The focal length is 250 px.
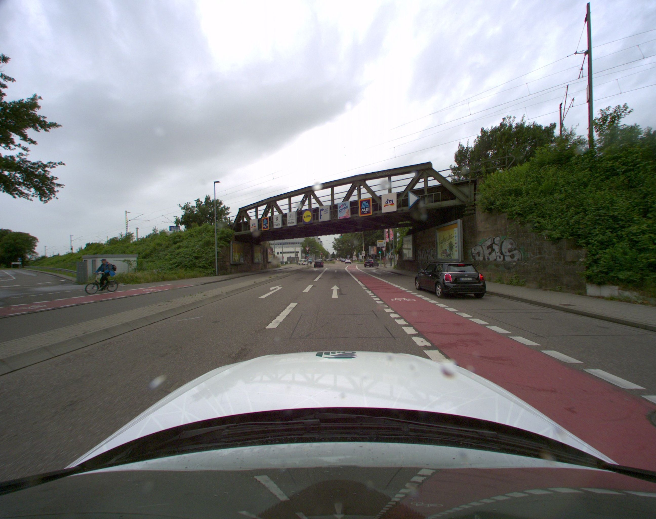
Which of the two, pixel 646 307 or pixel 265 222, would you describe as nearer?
pixel 646 307

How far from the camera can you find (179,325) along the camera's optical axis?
5.85 metres

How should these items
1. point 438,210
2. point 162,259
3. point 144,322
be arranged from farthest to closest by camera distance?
point 162,259
point 438,210
point 144,322

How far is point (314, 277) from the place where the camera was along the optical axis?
21548 millimetres

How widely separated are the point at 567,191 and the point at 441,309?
29.6ft

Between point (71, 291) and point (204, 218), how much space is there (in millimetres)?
64224

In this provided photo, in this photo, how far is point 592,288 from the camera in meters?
8.29

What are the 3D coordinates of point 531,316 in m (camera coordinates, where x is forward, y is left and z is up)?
(6.40, -5.19, -1.50)

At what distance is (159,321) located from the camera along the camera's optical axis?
616 centimetres

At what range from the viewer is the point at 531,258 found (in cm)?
1094

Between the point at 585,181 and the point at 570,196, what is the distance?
0.82 metres

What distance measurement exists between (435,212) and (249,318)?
18.4 meters

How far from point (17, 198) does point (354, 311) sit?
19.5 m

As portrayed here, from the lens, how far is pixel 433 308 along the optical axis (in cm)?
752

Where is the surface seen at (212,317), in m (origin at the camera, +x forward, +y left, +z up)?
(6.59, 3.22, -1.59)

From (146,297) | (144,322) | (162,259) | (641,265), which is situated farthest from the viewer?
(162,259)

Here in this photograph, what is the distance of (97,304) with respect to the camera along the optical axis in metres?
10.4

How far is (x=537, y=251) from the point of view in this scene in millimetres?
10608

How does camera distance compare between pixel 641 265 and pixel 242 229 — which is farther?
pixel 242 229

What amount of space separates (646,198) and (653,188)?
517 millimetres

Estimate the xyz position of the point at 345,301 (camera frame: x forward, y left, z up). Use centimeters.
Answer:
(892, -47, -158)

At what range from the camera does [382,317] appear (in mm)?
6382

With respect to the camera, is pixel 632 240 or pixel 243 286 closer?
pixel 632 240
